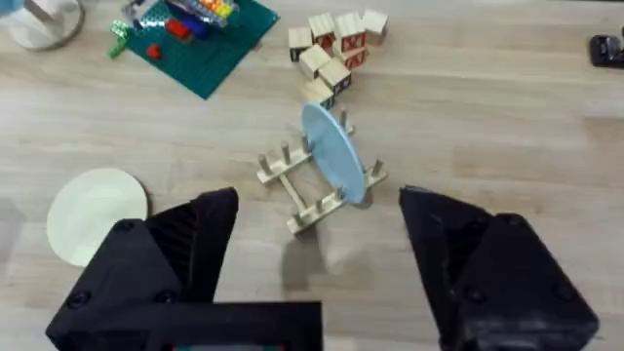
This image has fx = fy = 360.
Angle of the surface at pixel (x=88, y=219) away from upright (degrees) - 89°
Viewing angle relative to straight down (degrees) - 17°
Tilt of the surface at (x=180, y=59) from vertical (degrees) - 89°
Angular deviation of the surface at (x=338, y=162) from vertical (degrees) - 6°
